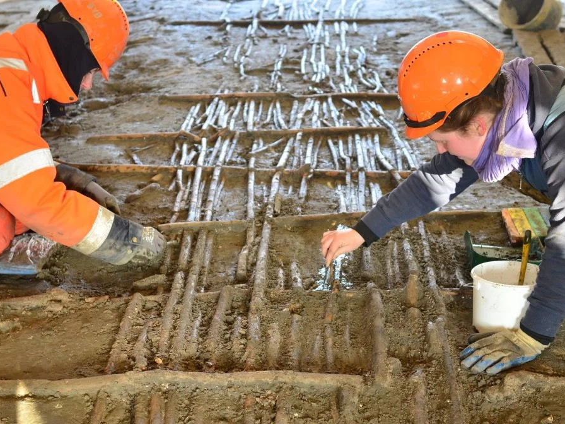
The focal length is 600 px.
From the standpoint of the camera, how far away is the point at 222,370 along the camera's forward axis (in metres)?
2.59

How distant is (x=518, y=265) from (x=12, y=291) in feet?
8.46

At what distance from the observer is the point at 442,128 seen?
2.35 meters

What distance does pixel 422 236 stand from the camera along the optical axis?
356 cm

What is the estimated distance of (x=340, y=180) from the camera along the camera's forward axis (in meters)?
4.31

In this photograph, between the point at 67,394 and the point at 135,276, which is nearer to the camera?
the point at 67,394

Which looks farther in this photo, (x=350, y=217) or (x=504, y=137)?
(x=350, y=217)

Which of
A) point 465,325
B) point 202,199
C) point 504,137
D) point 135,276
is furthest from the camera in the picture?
point 202,199

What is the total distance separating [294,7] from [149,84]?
11.1ft

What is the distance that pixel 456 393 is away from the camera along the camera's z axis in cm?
241

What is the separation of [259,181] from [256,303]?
155 cm

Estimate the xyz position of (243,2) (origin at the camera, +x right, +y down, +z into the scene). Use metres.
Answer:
(-0.61, -3.26, 9.37)

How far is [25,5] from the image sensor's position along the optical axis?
955 cm

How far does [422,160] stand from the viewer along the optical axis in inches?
180

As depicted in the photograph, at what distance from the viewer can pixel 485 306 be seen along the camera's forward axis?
255 centimetres

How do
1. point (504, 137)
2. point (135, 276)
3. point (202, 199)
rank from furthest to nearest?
point (202, 199) → point (135, 276) → point (504, 137)

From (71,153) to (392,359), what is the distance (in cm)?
343

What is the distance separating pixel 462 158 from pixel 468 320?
2.63 ft

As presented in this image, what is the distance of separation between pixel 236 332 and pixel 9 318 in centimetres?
121

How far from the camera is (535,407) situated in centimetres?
243

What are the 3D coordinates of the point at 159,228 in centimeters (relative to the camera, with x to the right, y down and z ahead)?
(-77, 10, 372)

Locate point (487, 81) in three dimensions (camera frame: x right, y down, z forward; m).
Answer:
(0.76, -0.48, 2.26)

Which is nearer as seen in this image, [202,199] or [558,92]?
[558,92]
